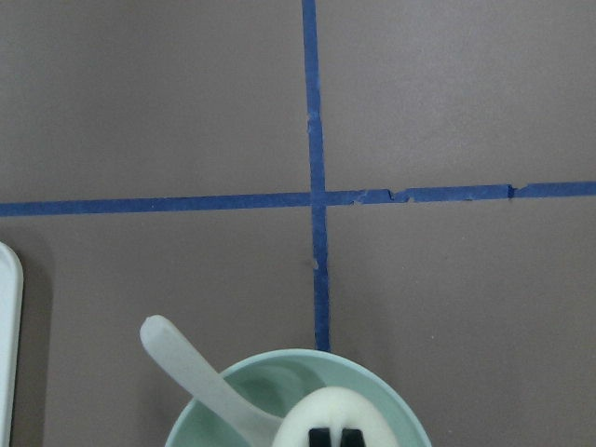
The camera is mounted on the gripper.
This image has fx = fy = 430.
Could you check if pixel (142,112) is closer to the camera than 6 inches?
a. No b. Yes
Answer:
a
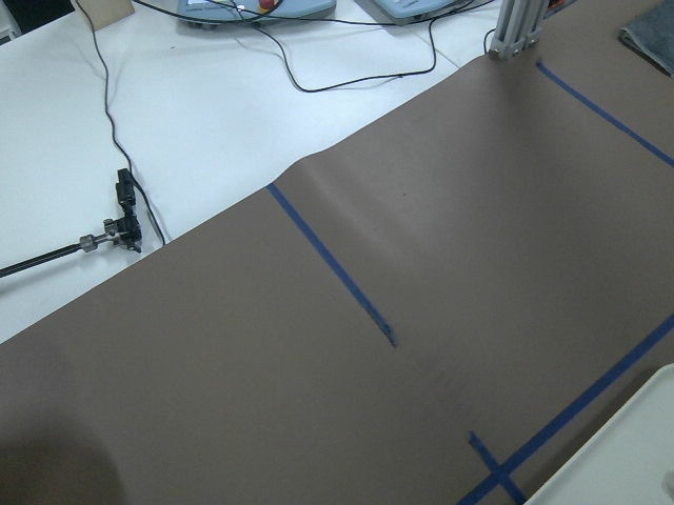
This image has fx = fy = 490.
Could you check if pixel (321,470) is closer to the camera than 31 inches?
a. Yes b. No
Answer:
a
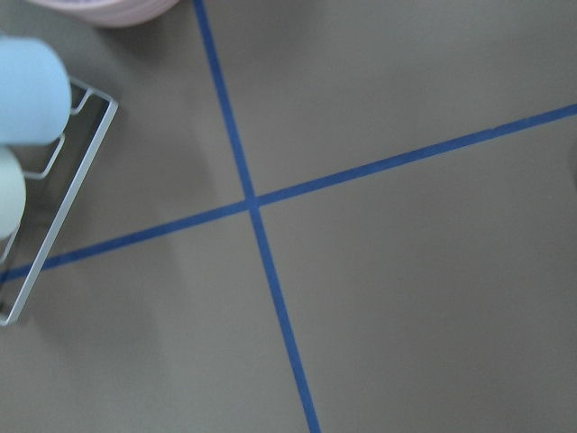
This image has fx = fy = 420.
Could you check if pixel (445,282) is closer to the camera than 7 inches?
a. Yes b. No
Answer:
b
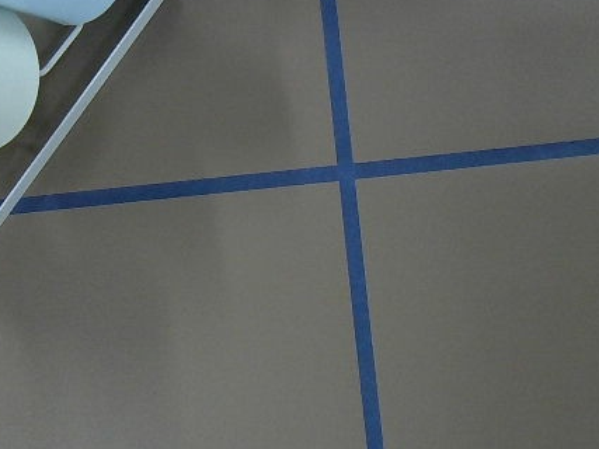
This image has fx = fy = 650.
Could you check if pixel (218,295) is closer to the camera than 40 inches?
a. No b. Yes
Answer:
b
